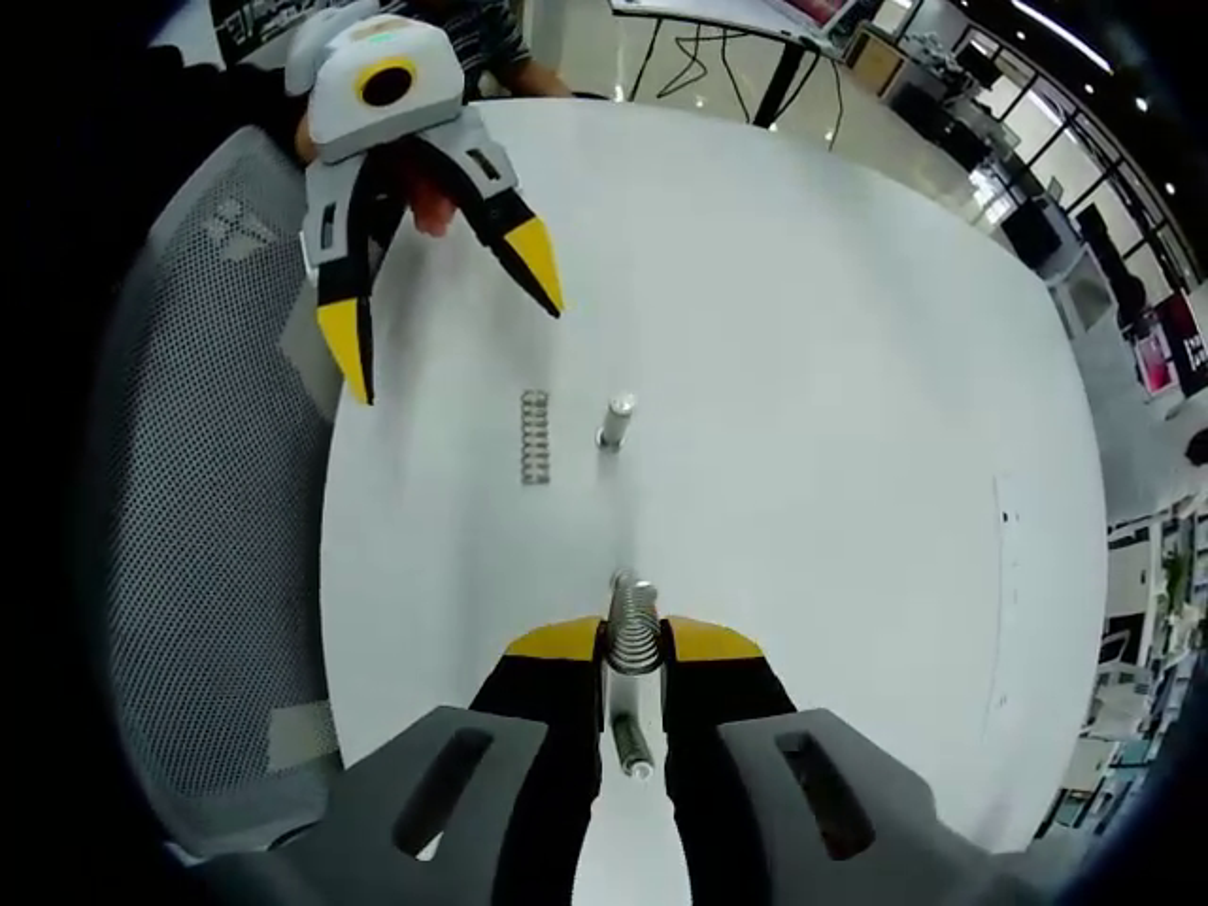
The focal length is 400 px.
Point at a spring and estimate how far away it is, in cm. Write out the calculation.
Location: (535, 401)
Opposite edges: (536, 391), (536, 484)
Apparent span = 484 - 391 = 93 px
True span ~ 5.5 cm
Distance from the camera = focal length * true span / apparent span = 400 * 5.5 / 93 = 23.7 cm
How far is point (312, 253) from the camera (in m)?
0.13
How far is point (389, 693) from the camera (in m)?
0.17
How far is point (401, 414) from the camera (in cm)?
22.3
